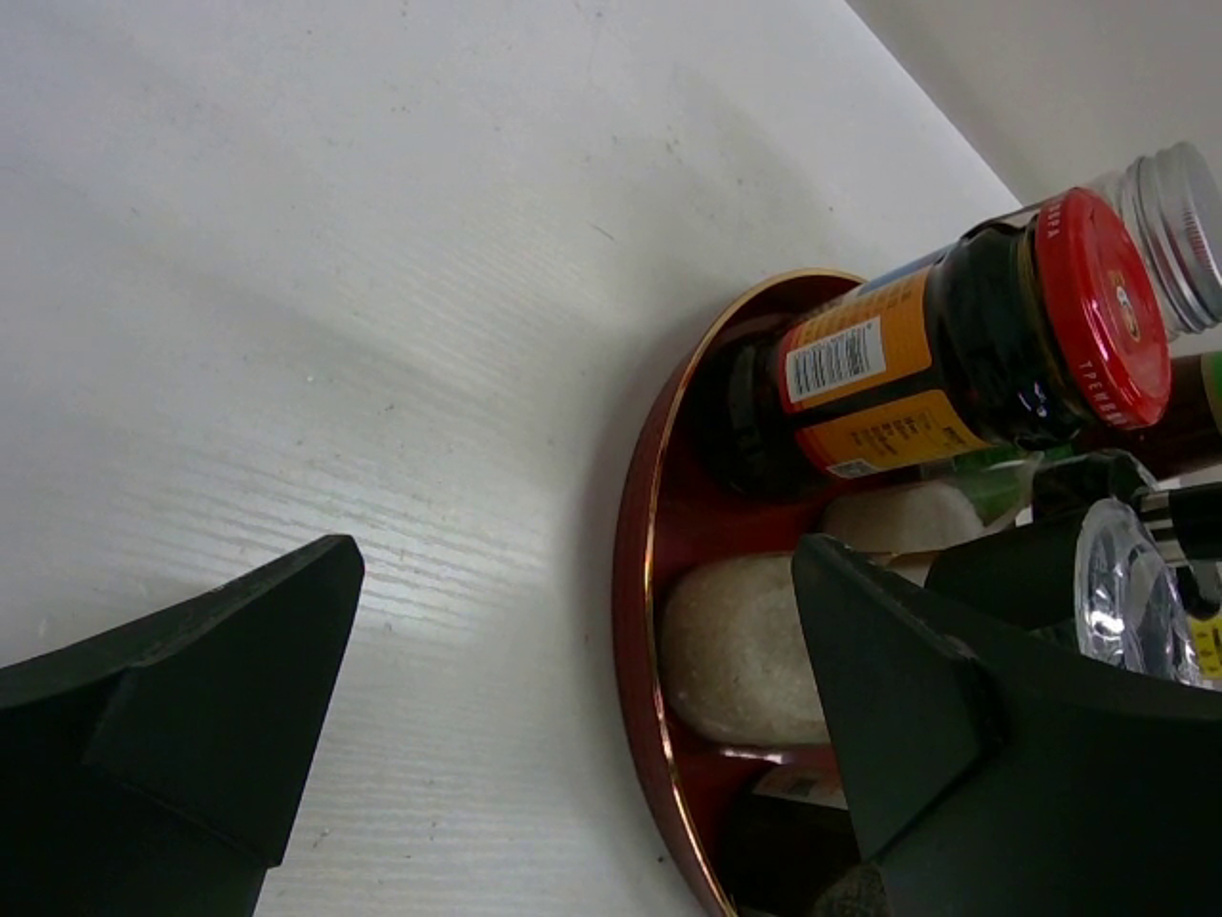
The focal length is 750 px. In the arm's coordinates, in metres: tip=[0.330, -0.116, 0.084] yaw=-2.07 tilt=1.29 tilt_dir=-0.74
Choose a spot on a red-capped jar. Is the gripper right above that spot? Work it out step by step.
Red-capped jar: pixel (974, 344)
Spot straight below the gripper: (411, 594)
Gap right in the image ≈ 0.101 m
Gap up in the image ≈ 0.062 m
Image right, in the arm's axes = (cos(yaw), sin(yaw)) = (cos(-2.07), sin(-2.07)) = (-0.479, -0.878)
Image up, in the arm's axes = (-sin(yaw), cos(yaw)) = (0.878, -0.479)
Move = gap right × image right + gap up × image up = 0.101 × (-0.479, -0.878) + 0.062 × (0.878, -0.479) = (0.006, -0.118) m
New position = tip + move = (0.330, -0.116) + (0.006, -0.118) = (0.336, -0.234) m
Distance to move = √(0.006² + (-0.118)²) = 0.118 m
Lined up (within 0.02 m)? 0.118 ≥ 0.02, so no
